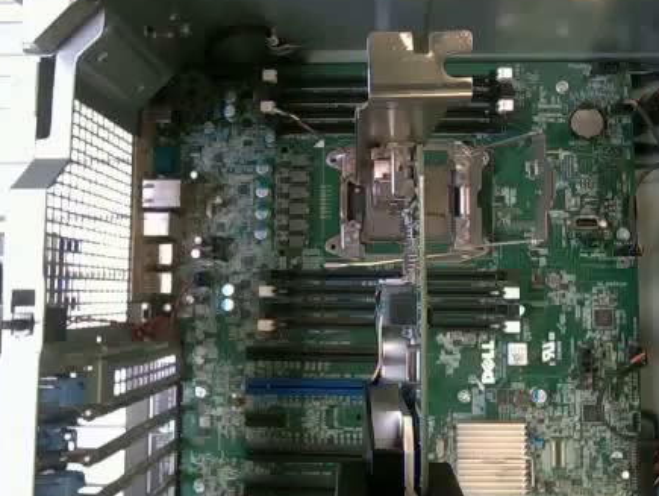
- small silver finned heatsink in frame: yes
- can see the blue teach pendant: no
